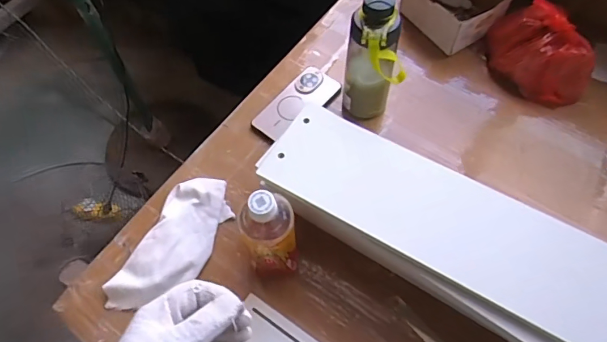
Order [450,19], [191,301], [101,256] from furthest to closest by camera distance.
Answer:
[450,19], [101,256], [191,301]

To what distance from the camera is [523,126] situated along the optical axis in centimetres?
73.6

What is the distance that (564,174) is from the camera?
714 millimetres

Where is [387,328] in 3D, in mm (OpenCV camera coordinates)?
(112, 210, 595)

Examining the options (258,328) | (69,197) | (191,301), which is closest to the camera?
(191,301)

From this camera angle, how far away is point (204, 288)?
14.68 inches

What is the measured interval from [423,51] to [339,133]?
15.43 inches

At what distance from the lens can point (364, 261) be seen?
25.39 inches

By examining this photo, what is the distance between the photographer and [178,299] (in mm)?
362

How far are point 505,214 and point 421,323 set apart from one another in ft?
0.60

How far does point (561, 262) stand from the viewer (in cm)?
54.6

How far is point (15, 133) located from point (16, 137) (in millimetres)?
23

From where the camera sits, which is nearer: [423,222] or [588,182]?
[423,222]

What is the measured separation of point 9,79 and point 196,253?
6.511 ft

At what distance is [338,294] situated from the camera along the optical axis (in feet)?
2.02

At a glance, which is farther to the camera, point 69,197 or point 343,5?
point 69,197

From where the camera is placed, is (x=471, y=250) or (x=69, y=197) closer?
(x=471, y=250)

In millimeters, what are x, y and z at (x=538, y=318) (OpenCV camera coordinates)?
(310, 194, 587)

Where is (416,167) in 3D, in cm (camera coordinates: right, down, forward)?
(14.9, -0.5, 57.9)

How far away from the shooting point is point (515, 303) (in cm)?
59.8

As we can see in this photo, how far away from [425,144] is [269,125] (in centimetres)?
26.7

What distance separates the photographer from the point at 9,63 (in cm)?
205.3

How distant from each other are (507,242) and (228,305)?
39.3 centimetres
